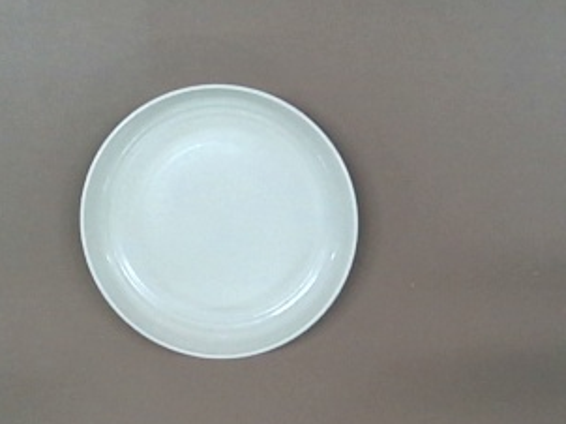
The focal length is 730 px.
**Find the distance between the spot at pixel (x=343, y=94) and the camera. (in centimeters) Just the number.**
53.0

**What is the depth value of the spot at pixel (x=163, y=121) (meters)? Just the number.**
0.523

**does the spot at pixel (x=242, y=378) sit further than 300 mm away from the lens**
yes

